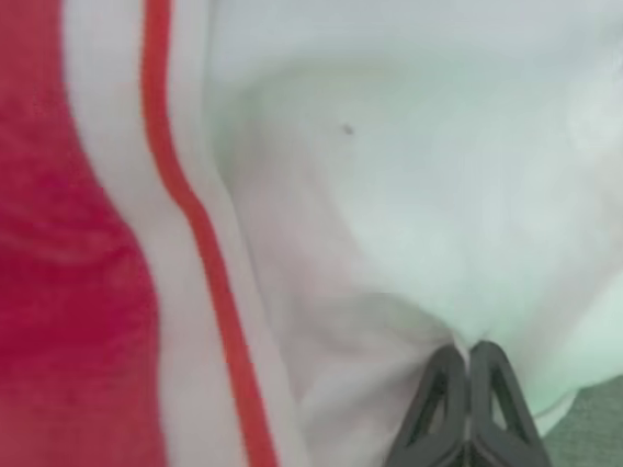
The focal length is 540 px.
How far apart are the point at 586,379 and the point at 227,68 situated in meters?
0.090

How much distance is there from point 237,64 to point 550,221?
66mm

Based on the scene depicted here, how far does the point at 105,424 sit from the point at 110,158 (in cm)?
4.8

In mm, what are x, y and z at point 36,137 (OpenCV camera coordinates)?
(-47, -17, 112)

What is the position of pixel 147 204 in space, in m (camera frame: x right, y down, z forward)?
(-0.029, -0.005, 0.111)

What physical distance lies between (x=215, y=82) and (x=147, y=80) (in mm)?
12

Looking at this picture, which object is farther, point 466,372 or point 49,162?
point 49,162

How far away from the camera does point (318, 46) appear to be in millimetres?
106

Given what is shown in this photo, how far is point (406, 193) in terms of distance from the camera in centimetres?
10.2

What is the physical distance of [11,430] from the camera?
107 millimetres

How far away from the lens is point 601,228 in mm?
99

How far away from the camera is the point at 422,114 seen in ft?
0.343

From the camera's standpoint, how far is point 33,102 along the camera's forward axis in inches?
4.36

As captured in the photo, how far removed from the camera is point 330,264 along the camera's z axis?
0.100 metres

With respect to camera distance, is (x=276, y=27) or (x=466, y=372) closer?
(x=466, y=372)

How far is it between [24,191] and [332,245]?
5.6 centimetres

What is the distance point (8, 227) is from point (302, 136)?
0.179 ft

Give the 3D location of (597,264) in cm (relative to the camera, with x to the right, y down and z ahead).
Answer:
(5.5, 0.6, 9.8)

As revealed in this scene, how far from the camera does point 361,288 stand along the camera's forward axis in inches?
3.83

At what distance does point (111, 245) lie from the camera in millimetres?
112
